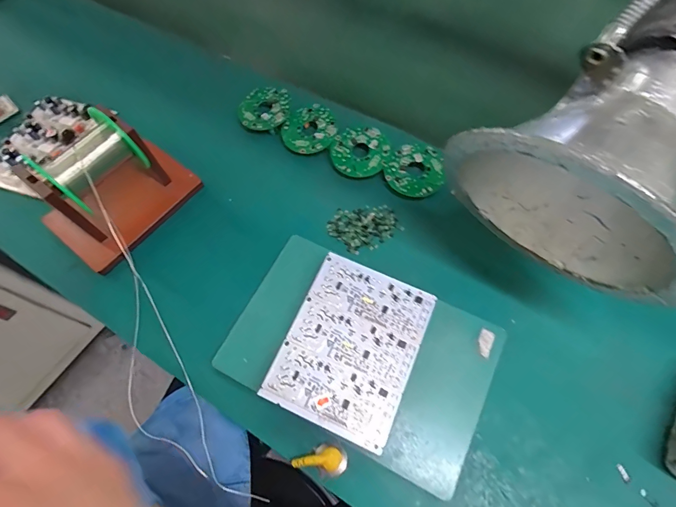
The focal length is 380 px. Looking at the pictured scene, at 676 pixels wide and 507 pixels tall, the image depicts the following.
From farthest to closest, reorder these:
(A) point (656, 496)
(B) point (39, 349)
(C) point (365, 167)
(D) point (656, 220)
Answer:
1. (B) point (39, 349)
2. (C) point (365, 167)
3. (A) point (656, 496)
4. (D) point (656, 220)

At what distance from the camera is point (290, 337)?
1.035 feet

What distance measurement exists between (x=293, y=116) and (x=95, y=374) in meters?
1.063

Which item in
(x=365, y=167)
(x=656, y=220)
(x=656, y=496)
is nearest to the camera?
(x=656, y=220)

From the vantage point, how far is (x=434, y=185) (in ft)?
1.281

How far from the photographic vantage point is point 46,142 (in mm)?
445

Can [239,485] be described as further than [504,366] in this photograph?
Yes

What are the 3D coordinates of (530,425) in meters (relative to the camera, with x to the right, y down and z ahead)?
(0.157, 0.140, 0.307)

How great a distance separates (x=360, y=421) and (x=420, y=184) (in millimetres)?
236

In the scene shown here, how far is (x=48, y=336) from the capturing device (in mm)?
870

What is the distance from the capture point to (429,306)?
1.082 ft

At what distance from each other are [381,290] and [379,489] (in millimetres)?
156

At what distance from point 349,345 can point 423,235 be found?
0.141m

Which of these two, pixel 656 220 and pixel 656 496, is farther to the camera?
pixel 656 496

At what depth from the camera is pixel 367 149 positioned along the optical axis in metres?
0.415

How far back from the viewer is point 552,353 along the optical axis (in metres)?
0.328

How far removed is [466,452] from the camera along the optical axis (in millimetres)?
297

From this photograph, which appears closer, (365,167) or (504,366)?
(504,366)

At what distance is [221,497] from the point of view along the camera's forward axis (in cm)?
44.4

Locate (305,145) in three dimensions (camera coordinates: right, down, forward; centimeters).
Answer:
(-3.7, -12.2, 42.3)

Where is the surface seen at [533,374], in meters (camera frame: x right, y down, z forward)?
(0.168, 0.104, 0.324)

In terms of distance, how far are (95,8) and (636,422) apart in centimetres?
86.2

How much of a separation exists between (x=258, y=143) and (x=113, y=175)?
154 mm
